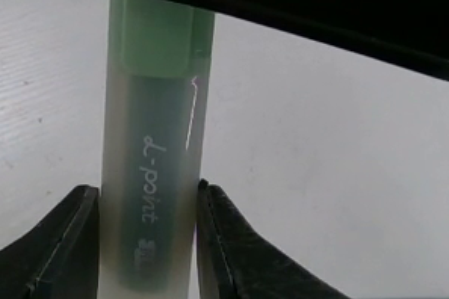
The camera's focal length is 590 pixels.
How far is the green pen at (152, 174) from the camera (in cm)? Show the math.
Physical span ≈ 2.2 cm
Edge pixels: (102, 170), (197, 178)
Span in pixels = √((197 - 102)² + (178 - 170)²) = 95 px
Depth = focal length × physical span / span in pixels = 590 × 2.2 / 95 = 13.7 cm
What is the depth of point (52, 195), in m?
0.319
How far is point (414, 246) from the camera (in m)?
0.480
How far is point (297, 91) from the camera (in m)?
0.460
